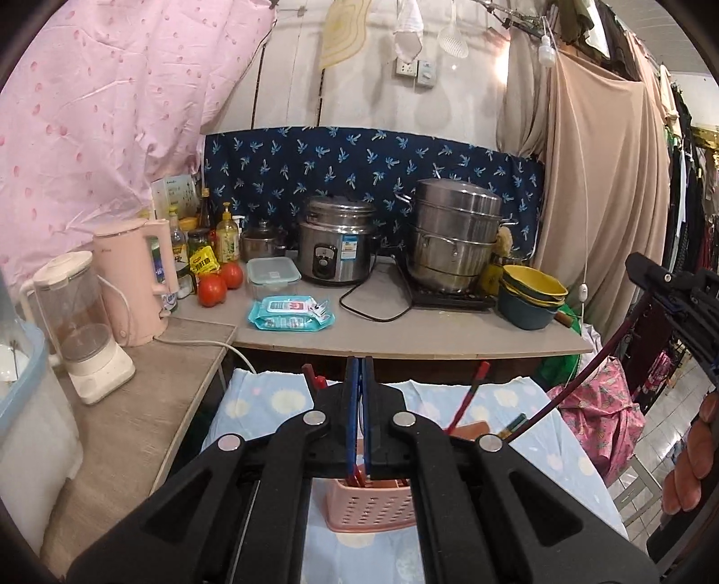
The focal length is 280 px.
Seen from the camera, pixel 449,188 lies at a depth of 0.684m.
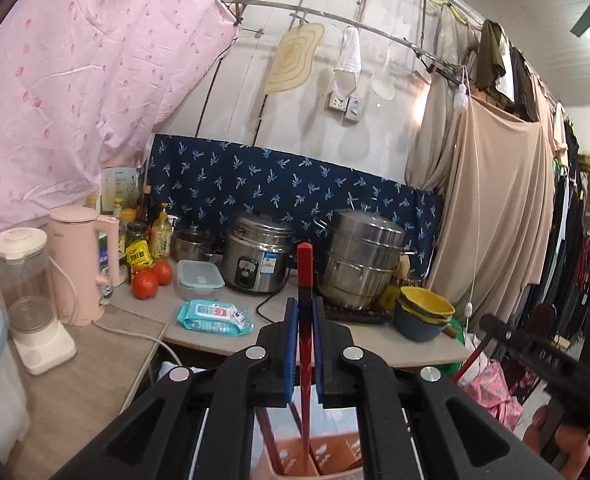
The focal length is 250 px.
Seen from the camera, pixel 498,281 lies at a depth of 1.030m.
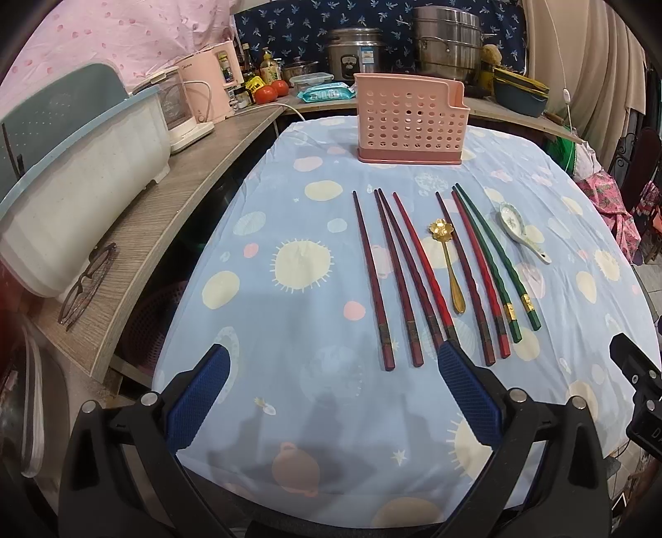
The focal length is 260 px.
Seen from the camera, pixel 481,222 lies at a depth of 0.275m.
